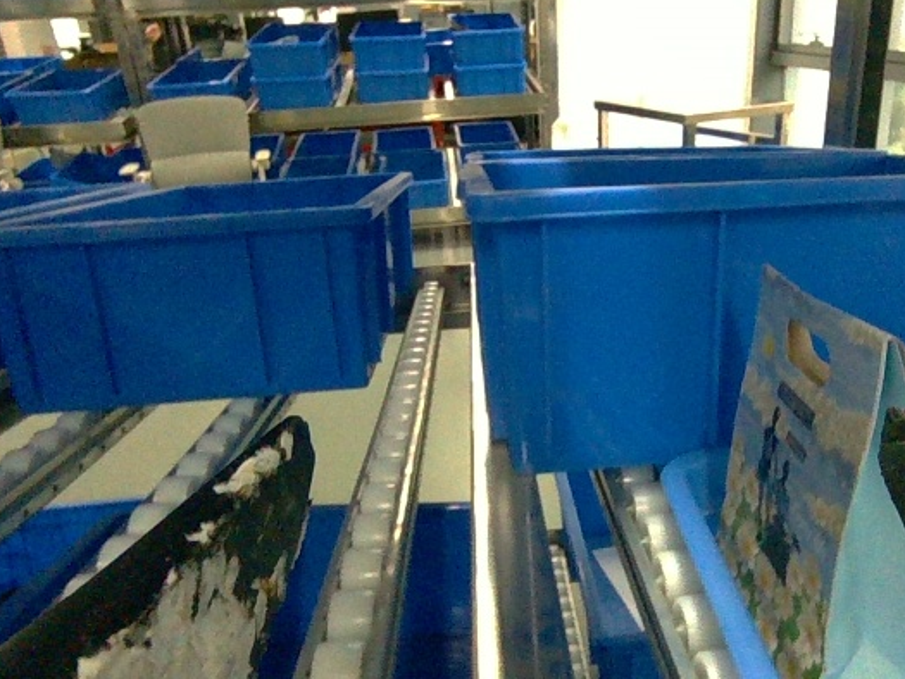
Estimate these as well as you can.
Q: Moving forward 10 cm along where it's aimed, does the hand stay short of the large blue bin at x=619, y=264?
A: yes
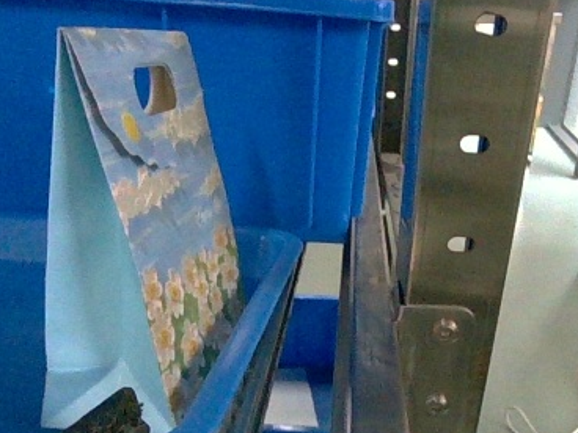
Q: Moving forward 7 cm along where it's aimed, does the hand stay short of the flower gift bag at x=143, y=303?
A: yes
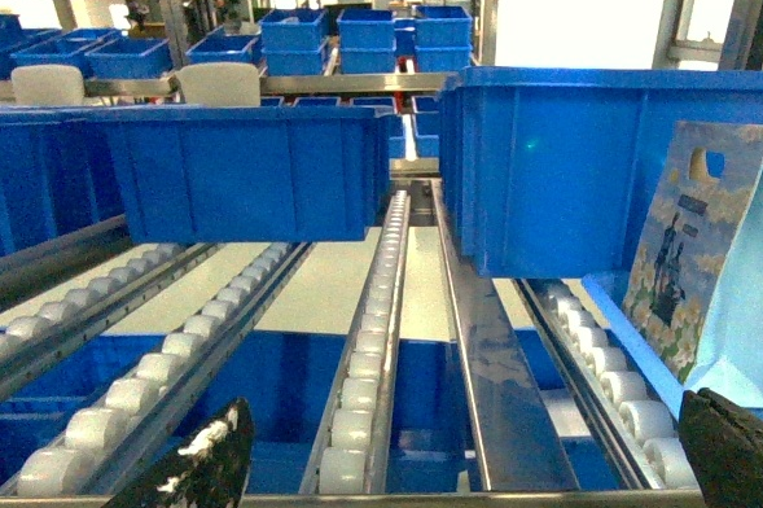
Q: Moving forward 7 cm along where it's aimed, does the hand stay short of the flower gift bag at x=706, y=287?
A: yes
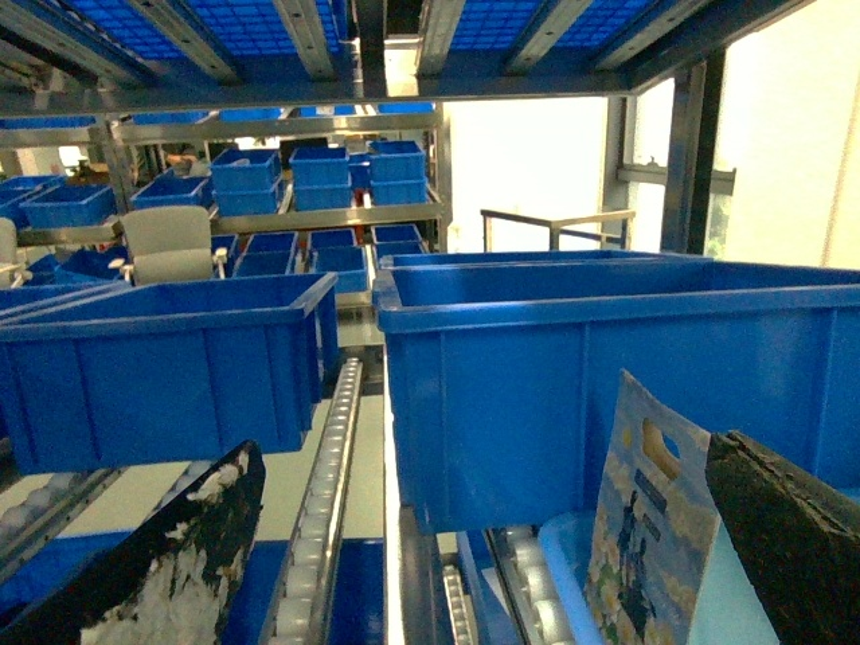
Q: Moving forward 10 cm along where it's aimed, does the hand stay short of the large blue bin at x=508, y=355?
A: yes
